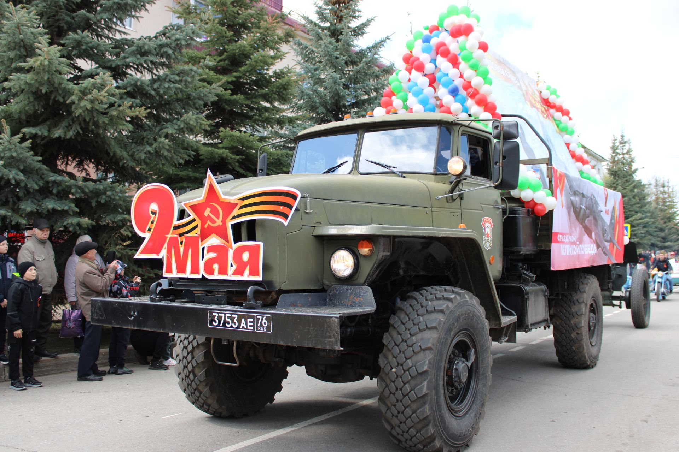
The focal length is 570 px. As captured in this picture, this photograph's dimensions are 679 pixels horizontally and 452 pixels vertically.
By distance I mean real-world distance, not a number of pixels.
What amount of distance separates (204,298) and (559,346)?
198 inches

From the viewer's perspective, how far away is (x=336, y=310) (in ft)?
12.1

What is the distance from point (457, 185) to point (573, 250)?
3056mm

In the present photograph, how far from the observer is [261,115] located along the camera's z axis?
1337 cm

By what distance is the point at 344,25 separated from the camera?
15438 mm

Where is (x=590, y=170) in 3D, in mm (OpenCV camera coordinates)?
(4422, -974, 10031)

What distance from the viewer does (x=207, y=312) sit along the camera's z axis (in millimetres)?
3848

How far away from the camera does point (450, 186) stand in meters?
5.16

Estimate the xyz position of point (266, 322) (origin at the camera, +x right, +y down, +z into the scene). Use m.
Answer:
(-0.46, 0.61, 3.62)

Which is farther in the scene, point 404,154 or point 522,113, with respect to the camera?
point 522,113

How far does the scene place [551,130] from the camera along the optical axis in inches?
366

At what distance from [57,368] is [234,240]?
5.14m

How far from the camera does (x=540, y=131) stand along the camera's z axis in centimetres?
866

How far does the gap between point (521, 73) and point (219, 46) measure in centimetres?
720

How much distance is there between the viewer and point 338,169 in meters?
5.40

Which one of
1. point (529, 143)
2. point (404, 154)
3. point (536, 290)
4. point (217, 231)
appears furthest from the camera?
point (529, 143)

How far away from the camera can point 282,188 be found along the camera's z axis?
12.4ft

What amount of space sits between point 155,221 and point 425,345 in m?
2.22

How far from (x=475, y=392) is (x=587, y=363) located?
3625 mm

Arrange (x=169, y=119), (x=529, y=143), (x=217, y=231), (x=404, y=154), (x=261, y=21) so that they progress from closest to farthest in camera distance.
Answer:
(x=217, y=231) → (x=404, y=154) → (x=529, y=143) → (x=169, y=119) → (x=261, y=21)

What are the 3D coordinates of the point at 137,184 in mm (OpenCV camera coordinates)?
(-3572, -733, 10055)

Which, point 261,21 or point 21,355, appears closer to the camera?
point 21,355
